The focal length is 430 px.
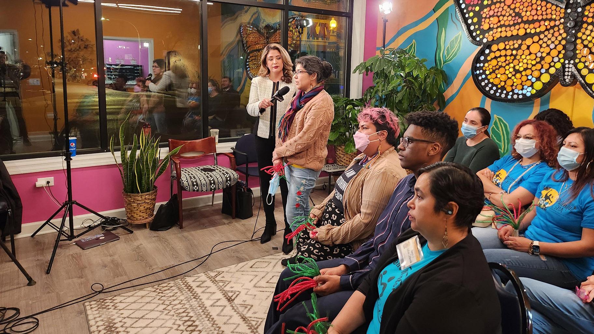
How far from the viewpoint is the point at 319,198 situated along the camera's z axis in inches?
199

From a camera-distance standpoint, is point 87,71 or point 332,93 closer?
point 87,71

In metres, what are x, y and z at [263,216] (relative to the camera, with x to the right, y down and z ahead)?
(-0.34, 0.51, 4.43)

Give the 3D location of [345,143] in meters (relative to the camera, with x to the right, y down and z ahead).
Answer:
(0.58, -0.28, 5.09)

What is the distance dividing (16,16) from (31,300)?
240cm

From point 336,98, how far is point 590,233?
11.5 feet

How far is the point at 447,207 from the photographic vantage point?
126 centimetres

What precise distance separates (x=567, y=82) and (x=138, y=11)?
12.7 ft

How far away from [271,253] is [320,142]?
3.41 feet

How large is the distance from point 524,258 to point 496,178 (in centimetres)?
99

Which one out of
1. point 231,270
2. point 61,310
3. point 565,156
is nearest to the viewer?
point 565,156

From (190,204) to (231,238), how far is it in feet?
3.41

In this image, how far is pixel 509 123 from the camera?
3885mm

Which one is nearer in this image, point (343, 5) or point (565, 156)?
point (565, 156)

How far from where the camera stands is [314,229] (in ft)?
7.48

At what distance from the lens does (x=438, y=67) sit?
4512 millimetres

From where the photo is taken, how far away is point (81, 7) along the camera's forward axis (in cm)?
389

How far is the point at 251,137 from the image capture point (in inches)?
186

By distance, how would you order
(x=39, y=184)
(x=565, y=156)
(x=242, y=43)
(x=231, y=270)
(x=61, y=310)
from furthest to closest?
(x=242, y=43)
(x=39, y=184)
(x=231, y=270)
(x=61, y=310)
(x=565, y=156)

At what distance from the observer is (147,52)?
4340 millimetres

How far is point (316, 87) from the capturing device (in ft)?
10.0

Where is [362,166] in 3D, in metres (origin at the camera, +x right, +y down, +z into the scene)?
(0.34, 0.00, 2.22)

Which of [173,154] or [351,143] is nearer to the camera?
[173,154]
